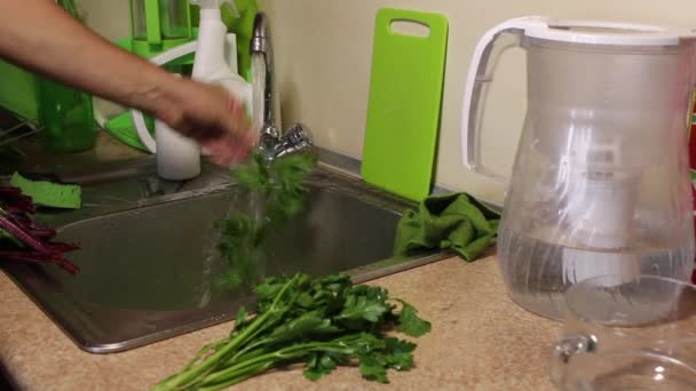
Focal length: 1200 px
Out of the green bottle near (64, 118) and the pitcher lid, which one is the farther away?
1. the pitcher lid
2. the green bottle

2. the green bottle

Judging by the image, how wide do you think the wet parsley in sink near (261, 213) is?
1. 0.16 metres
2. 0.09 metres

2. 0.09 metres

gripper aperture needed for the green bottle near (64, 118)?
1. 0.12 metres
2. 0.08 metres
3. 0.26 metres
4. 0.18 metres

2. 0.08 metres

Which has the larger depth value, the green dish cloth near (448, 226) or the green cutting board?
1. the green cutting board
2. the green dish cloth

1. the green cutting board

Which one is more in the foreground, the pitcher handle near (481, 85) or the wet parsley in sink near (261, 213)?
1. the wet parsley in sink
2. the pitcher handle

2. the pitcher handle

